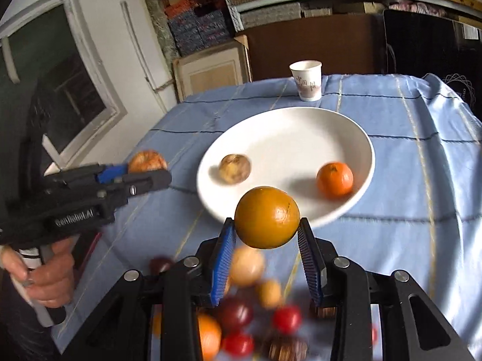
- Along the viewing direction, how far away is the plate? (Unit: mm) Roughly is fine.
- Maybe 373 mm.
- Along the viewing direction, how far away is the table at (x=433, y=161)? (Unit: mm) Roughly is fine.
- Maybe 242 mm.
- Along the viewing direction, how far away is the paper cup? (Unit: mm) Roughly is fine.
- Maybe 417 mm.
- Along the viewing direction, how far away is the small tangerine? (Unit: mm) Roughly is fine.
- Maybe 225 mm.
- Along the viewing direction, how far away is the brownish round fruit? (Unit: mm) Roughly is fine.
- Maybe 283 mm.
